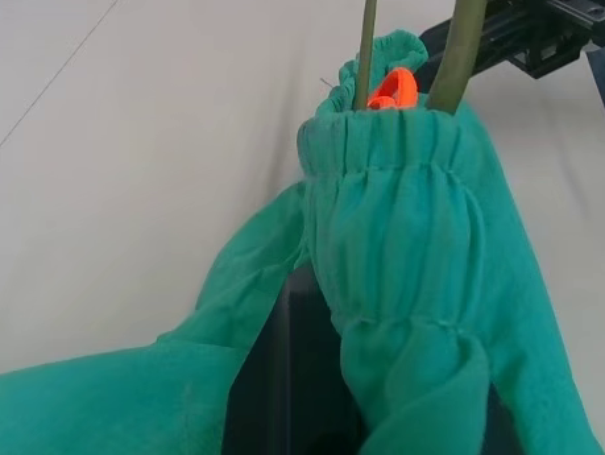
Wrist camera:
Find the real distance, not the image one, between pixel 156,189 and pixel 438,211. Approximately 23.6 cm.
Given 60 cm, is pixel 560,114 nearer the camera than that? yes
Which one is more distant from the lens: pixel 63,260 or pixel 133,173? Pixel 133,173, I'd say.
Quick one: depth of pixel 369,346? 6.2 cm, roughly.
